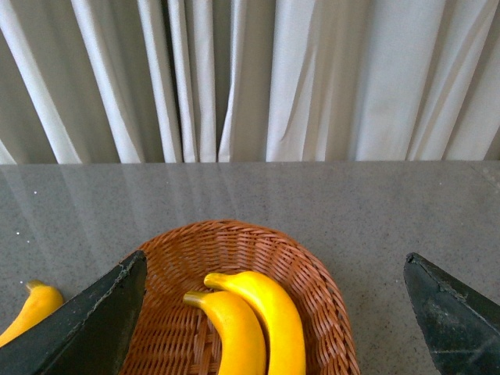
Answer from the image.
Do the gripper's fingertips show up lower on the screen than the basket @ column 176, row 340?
no
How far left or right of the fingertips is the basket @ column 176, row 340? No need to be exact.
left: 0.08 m
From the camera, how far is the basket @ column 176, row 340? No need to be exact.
0.32 m
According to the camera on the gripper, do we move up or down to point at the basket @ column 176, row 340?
down
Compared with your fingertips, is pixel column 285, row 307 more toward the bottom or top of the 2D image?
bottom
